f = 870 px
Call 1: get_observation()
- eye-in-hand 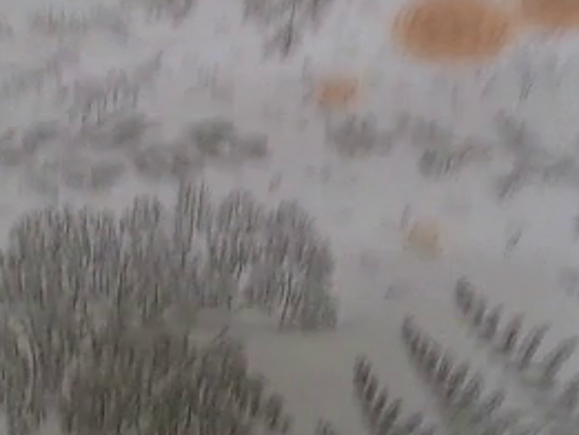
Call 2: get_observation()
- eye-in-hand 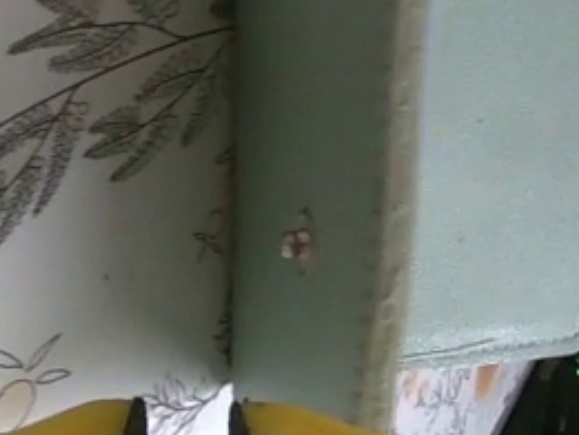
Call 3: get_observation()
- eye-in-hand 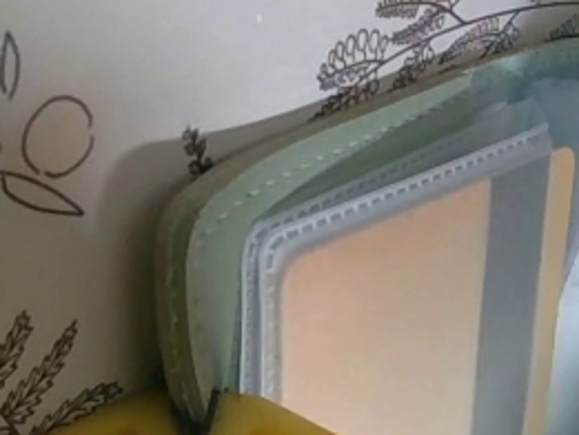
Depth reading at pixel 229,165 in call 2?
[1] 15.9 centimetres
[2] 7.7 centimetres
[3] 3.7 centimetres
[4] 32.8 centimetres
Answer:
[1] 15.9 centimetres
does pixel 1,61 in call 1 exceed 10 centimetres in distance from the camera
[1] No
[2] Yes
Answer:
[2] Yes
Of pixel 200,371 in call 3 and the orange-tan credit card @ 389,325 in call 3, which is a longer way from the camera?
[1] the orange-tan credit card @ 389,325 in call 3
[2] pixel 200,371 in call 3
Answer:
[1] the orange-tan credit card @ 389,325 in call 3
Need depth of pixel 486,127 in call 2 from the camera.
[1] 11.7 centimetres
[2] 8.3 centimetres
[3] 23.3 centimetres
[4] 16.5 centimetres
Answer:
[4] 16.5 centimetres
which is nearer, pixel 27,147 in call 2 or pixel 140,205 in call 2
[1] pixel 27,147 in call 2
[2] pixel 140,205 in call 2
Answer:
[1] pixel 27,147 in call 2
